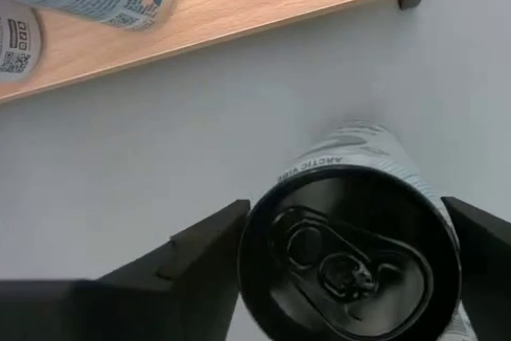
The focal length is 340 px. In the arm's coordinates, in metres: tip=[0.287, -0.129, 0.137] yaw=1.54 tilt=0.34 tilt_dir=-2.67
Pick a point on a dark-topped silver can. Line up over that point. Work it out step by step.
Dark-topped silver can: pixel (350, 252)
Going straight down, the gripper lands at: (336, 212)
Gap right in the picture: about 0.006 m
Gap up in the picture: about -0.004 m
Picture right, in the arm's axes = (cos(yaw), sin(yaw)) = (cos(1.54), sin(1.54)) = (0.031, 1.000)
Picture up, in the arm's axes = (-sin(yaw), cos(yaw)) = (-1.000, 0.031)
Move = gap right * picture right + gap up * picture up = 0.006 * (0.031, 1.000) + (-0.004) * (-1.000, 0.031) = (0.004, 0.006) m
Target = tip + move = (0.287, -0.129) + (0.004, 0.006) = (0.291, -0.123) m
Distance to move = sqrt(0.004^2 + 0.006^2) = 0.007 m
Already lined up (within 0.02 m)? 0.007 < 0.02, so yes
